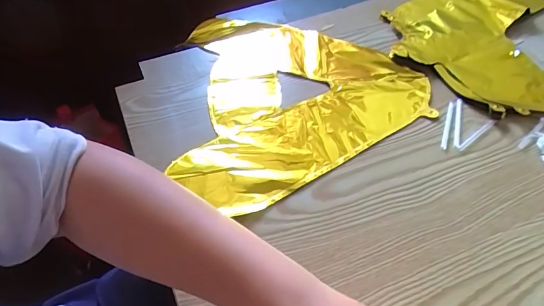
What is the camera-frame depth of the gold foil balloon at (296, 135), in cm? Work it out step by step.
Opposite edges: (166, 173), (438, 111)
Actual size across the line of sight: about 36.4 cm
Apparent size = sqrt((438 - 166)^2 + (173 - 111)^2) = 279 px
Focal length: about 370 px
Distance = focal length * actual size / apparent size = 370 * 36.4 / 279 = 48.3 cm
